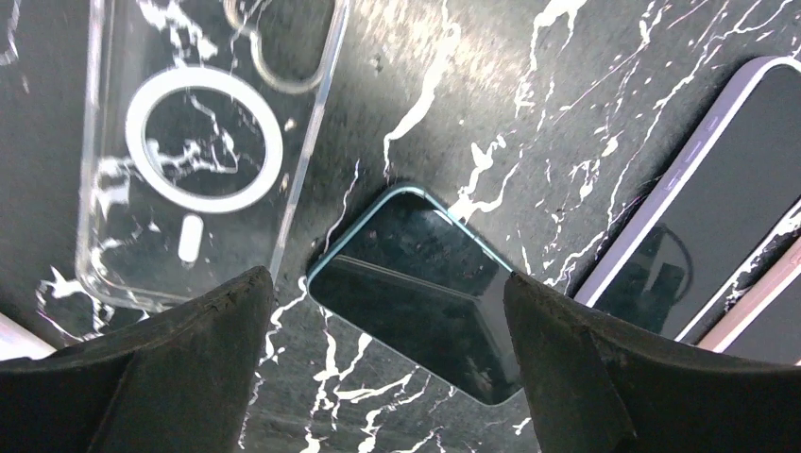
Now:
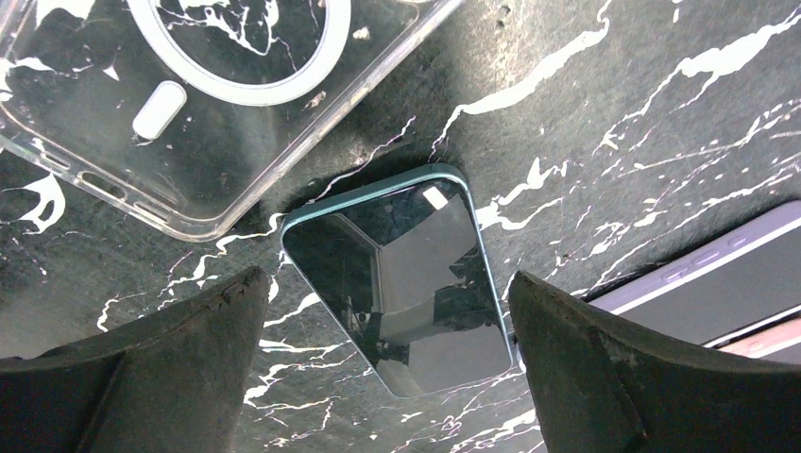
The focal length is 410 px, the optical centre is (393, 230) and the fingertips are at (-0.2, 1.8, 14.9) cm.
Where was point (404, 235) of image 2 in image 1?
[398, 251]
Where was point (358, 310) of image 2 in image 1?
[405, 332]
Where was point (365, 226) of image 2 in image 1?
[364, 257]
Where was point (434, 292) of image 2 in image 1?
[455, 289]
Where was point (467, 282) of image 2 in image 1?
[477, 269]
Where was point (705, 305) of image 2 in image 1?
[731, 193]
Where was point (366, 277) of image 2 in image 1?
[390, 299]
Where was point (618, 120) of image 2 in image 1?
[518, 83]
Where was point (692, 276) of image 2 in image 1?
[688, 173]
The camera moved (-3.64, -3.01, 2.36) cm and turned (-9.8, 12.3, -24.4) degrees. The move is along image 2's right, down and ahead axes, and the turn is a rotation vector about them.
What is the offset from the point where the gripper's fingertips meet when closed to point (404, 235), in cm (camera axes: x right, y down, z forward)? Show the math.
Same point in image 1: (398, 251)
Lens distortion: small
Corrected for the turn = (398, 251) rotated by (9.8, -12.3, 24.4) degrees = (317, 163)
Shift in x = 317 - 404 = -87 px
Pixels from centre = 317 - 393 = -76 px
Depth = (focal length * move right - pixels from centre * move ahead) / shift = (410 * (-3.64) - (-76) * 2.36) / (-87) = (-1492.4 - (-179.36)) / (-87) = -1313.04 / (-87) = 15.1 cm
Right of the camera = (x - centre x) * depth / focal length = (404 - 393) * 15.1 / 410 = 0.4 cm
Down from the camera = (y - centre y) * depth / focal length = (235 - 230) * 15.1 / 410 = 0.2 cm
Offset = (right, down, depth) - fingertips = (0.4, 0.2, 15.1) - (-0.2, 1.8, 14.9) = (0.6, -1.6, 0.2) cm
Between the fingers? maybe
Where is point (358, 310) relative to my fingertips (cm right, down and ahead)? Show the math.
Same point in image 1: (405, 332)
Lens distortion: small
Corrected for the turn = (405, 332) rotated by (9.8, -12.3, 24.4) degrees = (291, 241)
Shift in y = 241 - 310 = -69 px
Pixels from centre = 241 - 230 = 11 px
Depth = (focal length * move down - pixels from centre * move ahead) / shift = (410 * (-3.01) - 11 * 2.36) / (-69) = (-1234.1 - 25.96) / (-69) = -1260.06 / (-69) = 18.3 cm
Right of the camera = (x - centre x) * depth / focal length = (358 - 393) * 18.3 / 410 = -1.6 cm
Down from the camera = (y - centre y) * depth / focal length = (310 - 230) * 18.3 / 410 = 3.6 cm
Offset = (right, down, depth) - fingertips = (-1.6, 3.6, 18.3) - (-0.2, 1.8, 14.9) = (-1.4, 1.8, 3.4) cm
Between the fingers? no
